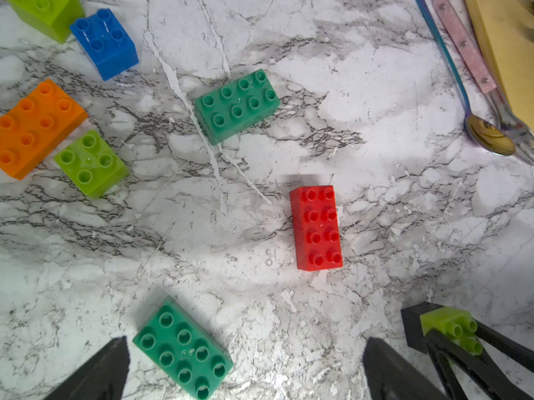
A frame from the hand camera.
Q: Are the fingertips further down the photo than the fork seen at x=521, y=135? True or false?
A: True.
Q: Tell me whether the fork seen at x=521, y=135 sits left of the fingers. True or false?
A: false
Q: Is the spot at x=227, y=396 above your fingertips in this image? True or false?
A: False.
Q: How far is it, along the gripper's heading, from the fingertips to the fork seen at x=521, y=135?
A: Roughly 22.6 cm.
